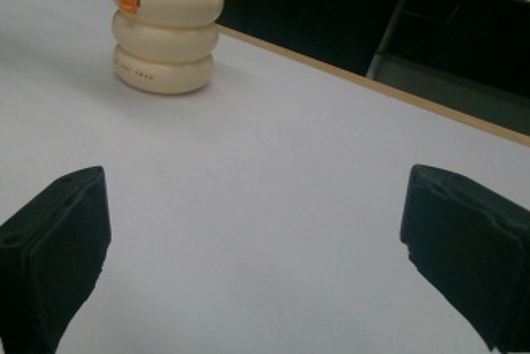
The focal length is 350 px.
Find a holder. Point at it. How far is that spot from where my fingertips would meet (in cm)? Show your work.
Where the fingertips would meet: at (251, 180), depth: about 11.2 cm
Holder: at (165, 34), depth: about 30.5 cm
Forward = object depth - fingertip depth = 30.5 - 11.2 = 19.3 cm
Right of the fingertips: about -5.9 cm
Down from the fingertips: about -11.5 cm
Distance = sqrt(forward^2 + right^2 + down^2) = sqrt(19.3^2 + (-5.9)^2 + (-11.5)^2) = 23.2 cm
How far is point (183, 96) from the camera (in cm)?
34.8
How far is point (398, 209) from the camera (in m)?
0.26
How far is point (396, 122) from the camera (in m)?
0.38
